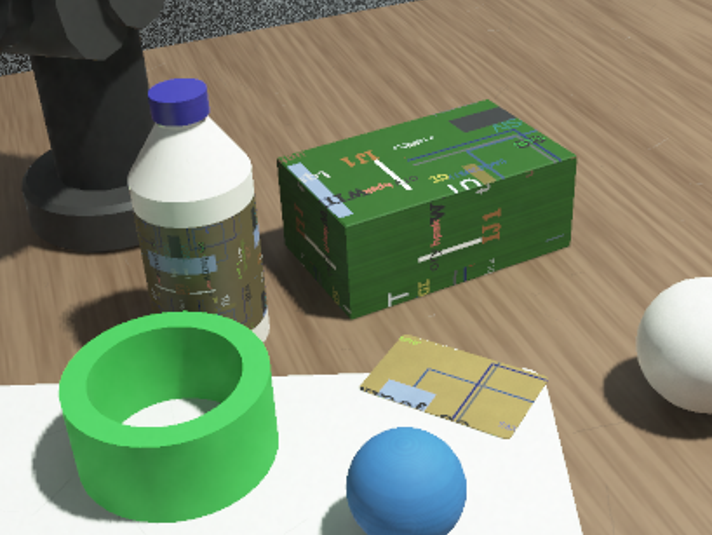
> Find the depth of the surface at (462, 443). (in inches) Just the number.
20.6
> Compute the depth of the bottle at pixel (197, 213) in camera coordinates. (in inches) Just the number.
20.9
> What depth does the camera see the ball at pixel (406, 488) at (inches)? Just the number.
17.2
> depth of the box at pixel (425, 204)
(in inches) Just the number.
23.6
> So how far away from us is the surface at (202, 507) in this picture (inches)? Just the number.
19.1
